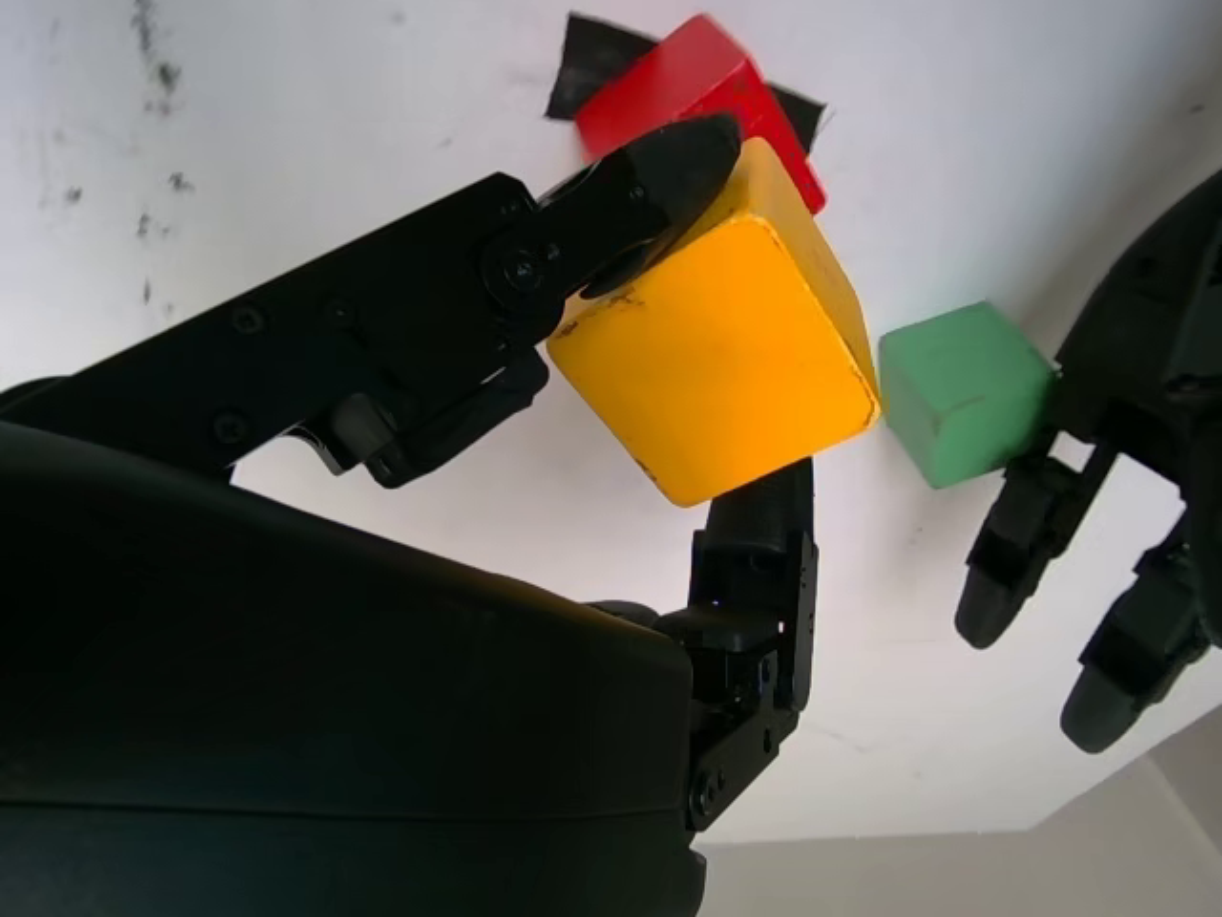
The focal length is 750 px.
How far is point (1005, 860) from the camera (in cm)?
82.5
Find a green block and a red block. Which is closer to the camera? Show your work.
Green block: pixel (965, 383), depth: about 27.6 cm
Red block: pixel (697, 75), depth: about 18.8 cm
Depths: 18.8 < 27.6
Answer: red block
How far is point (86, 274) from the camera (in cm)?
23.7
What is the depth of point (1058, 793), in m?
0.744
